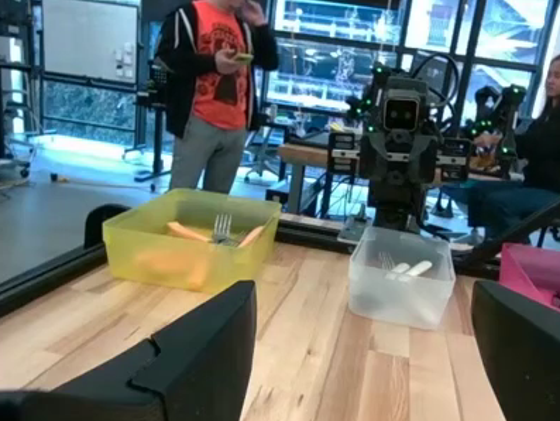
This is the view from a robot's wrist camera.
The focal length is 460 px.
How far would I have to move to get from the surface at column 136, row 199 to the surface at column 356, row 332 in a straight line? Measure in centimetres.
About 359.1 cm.

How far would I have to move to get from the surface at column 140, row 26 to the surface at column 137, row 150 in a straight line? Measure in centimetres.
About 125.0 cm.

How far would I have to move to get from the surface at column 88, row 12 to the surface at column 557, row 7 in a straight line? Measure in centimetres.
About 450.1 cm.

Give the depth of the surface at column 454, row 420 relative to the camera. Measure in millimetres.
About 374 mm.

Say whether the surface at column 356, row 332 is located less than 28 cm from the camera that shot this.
No.

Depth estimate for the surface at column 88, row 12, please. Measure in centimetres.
About 481.8 cm.

